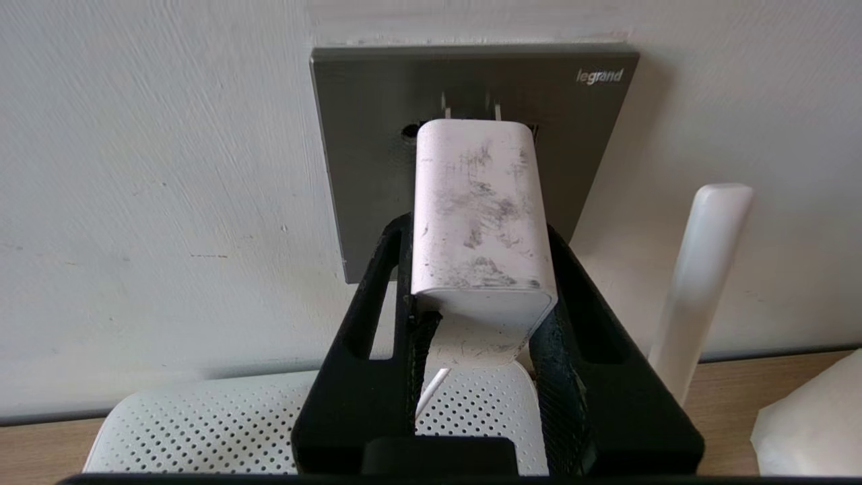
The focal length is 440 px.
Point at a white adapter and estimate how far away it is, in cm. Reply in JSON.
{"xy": [479, 208], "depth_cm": 10.1}
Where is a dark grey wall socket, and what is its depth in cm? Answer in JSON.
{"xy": [377, 135], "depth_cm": 12.8}
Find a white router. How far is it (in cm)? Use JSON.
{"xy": [202, 431], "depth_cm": 20.3}
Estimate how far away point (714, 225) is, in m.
0.113
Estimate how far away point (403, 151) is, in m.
0.133
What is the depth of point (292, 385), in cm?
22.0
